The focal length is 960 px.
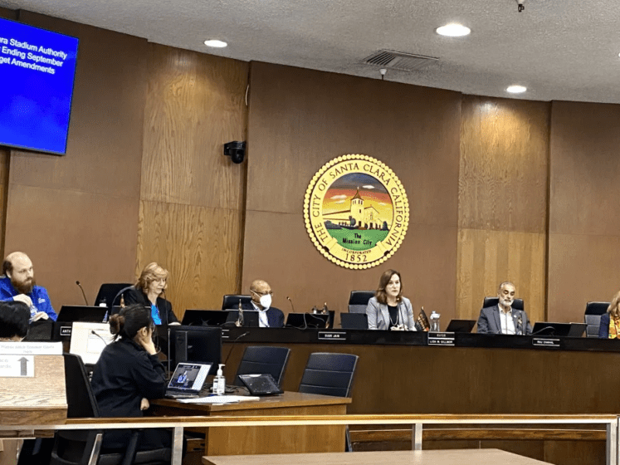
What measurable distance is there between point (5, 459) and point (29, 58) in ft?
14.1

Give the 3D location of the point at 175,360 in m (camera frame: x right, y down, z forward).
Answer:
(-0.75, 0.72, 5.45)

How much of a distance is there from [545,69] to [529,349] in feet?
9.91

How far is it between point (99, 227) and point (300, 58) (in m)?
2.39

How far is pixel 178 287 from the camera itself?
8.63 meters

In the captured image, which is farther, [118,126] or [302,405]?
[118,126]

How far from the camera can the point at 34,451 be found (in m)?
4.14

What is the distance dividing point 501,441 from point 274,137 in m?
3.57

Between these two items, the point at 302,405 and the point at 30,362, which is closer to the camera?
the point at 30,362

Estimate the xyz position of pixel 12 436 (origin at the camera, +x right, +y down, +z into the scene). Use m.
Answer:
(-0.81, 0.56, 2.69)

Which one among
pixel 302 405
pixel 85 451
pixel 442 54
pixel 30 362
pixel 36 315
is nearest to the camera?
pixel 30 362

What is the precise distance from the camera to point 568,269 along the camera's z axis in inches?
390

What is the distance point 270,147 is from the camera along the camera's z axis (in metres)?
9.04

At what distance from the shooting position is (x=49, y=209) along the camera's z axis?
790 cm

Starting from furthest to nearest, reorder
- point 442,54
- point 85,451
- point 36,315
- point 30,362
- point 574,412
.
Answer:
1. point 442,54
2. point 574,412
3. point 36,315
4. point 85,451
5. point 30,362

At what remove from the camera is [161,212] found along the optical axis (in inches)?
340

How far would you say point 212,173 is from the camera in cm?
889

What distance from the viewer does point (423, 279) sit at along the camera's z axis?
958 centimetres

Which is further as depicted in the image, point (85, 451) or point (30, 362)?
point (85, 451)

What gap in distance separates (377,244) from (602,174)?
8.52ft

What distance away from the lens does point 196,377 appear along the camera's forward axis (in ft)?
16.2

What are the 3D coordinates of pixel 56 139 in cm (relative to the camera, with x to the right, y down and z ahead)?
(-202, -74, 782)

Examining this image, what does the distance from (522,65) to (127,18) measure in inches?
140
